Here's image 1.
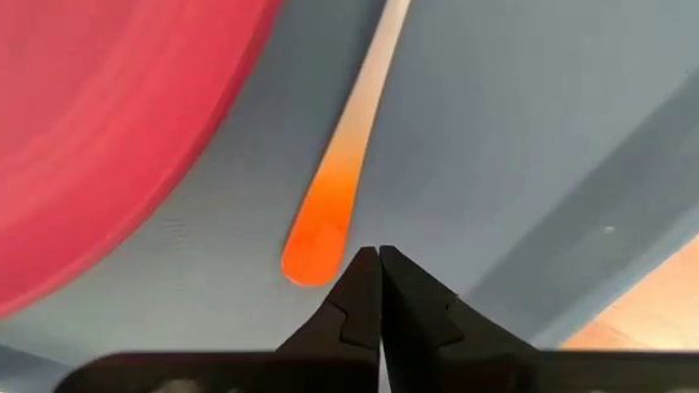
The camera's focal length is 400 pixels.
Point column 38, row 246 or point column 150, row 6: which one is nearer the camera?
Point column 150, row 6

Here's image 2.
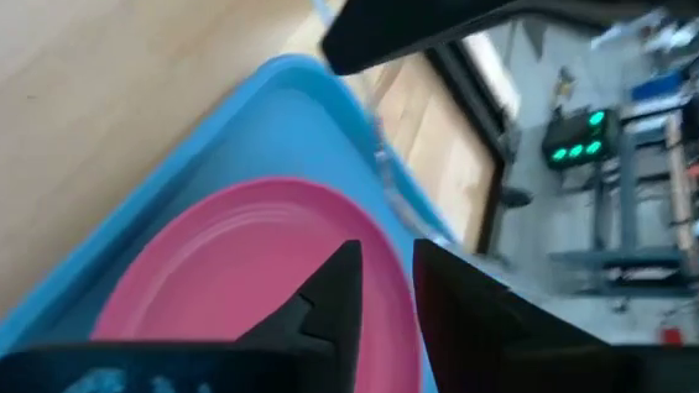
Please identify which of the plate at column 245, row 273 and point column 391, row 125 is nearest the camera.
The plate at column 245, row 273

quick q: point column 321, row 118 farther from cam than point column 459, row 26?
Yes

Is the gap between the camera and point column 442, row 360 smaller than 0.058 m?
No

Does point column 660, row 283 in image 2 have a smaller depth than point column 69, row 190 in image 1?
No

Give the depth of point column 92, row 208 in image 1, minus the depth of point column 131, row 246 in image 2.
-0.102 m

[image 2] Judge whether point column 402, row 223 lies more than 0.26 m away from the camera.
Yes

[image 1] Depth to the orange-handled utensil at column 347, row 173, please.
0.117 m

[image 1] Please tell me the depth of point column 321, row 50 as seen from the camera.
0.102 m

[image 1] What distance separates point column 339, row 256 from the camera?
0.128 m

